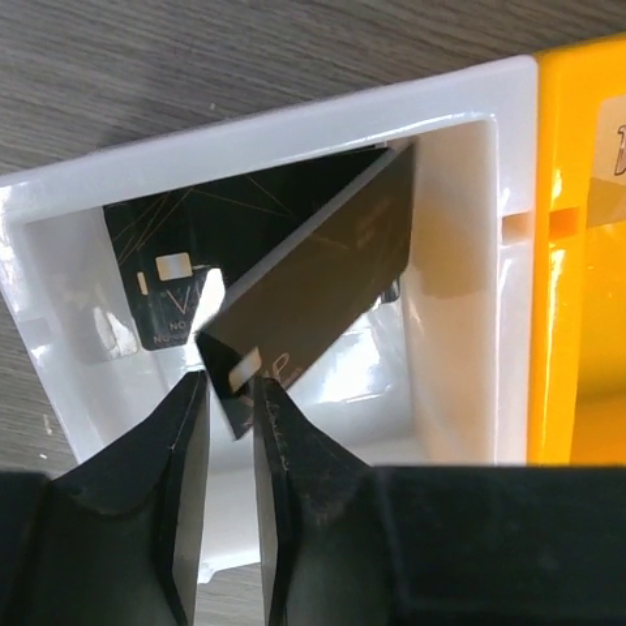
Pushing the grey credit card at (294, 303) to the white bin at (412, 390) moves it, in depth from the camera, farther
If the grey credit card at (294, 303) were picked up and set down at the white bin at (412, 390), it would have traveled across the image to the right.
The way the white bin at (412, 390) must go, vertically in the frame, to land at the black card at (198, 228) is up.
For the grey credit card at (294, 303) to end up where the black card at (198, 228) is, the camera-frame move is 1.1 in left, 1.0 in up and 1.3 in forward.
